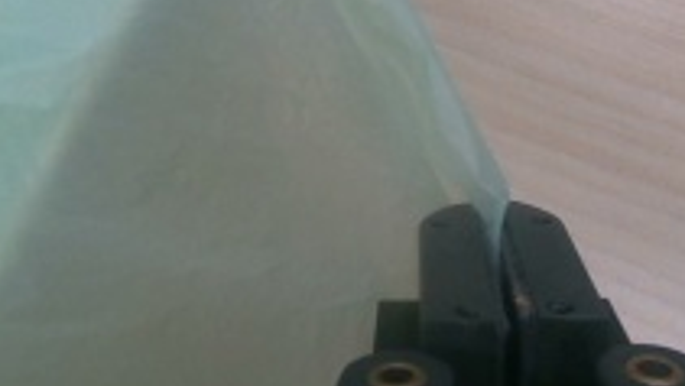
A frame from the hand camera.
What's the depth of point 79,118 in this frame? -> 9.6 in
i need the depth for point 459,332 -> 3.0 in
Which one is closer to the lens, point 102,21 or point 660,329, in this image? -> point 660,329
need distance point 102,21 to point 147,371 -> 4.8 in
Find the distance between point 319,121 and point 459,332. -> 6.9 in
